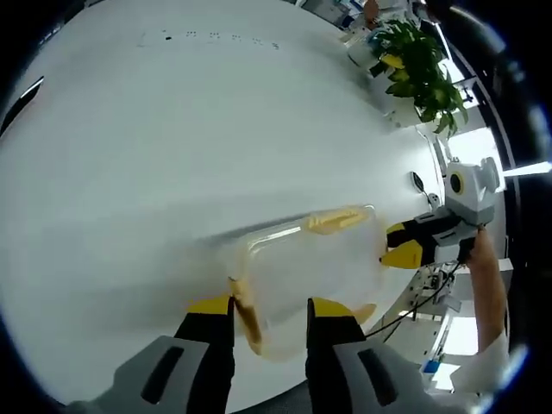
Which one is closer to the lens, the spot at pixel x=344, y=142 or the spot at pixel x=299, y=361, in this image?
the spot at pixel x=299, y=361
The spot at pixel x=239, y=193 or the spot at pixel x=174, y=301, farther from camera?
the spot at pixel x=239, y=193
From the camera, how far is the spot at pixel x=186, y=90?
6.5 inches
